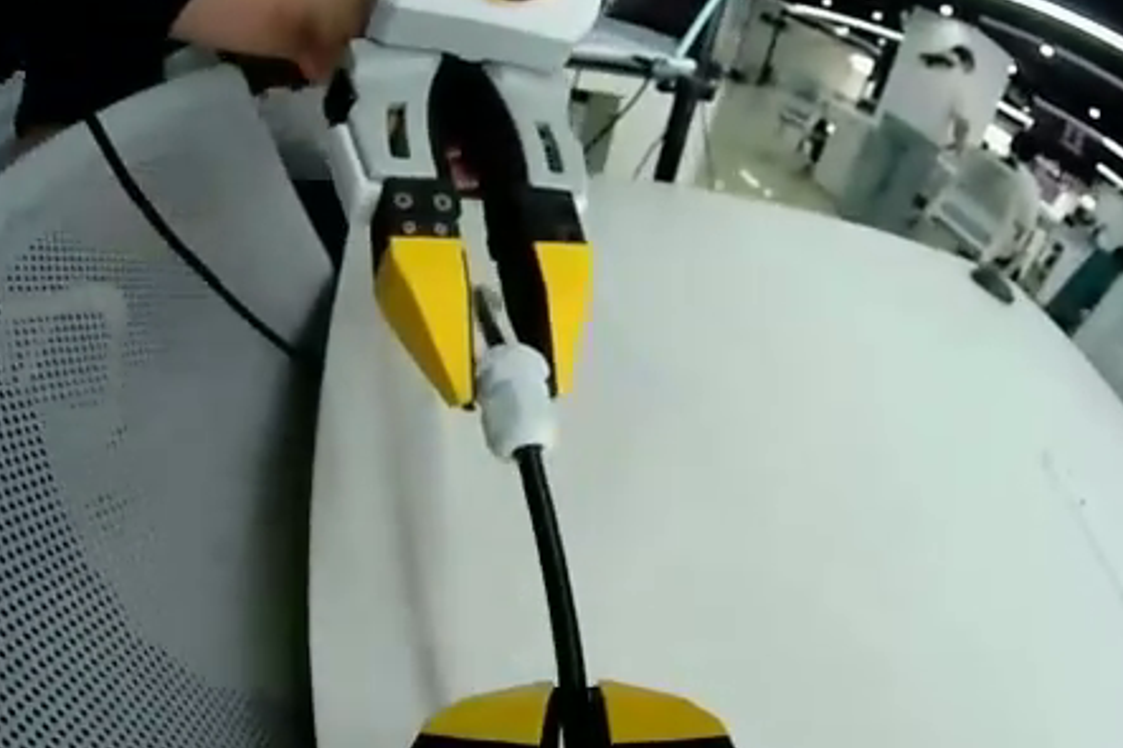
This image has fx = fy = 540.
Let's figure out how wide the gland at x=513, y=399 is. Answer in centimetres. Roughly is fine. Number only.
2

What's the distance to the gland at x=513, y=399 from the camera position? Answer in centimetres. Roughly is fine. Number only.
14

